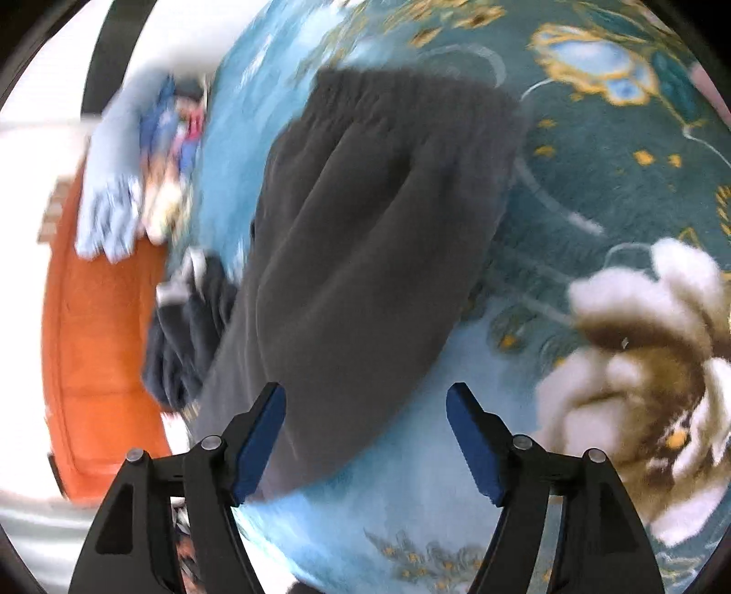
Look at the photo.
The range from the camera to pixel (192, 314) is 0.37 metres.
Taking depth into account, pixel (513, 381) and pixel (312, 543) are 0.32 metres apart.
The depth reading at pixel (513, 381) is 0.12 metres.
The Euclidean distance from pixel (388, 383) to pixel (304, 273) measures 0.09 metres.
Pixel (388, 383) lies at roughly 0.16 metres from the camera.
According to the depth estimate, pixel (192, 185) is 0.70 metres from the camera.
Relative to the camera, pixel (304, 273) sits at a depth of 0.18 metres.
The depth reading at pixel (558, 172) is 0.10 metres.
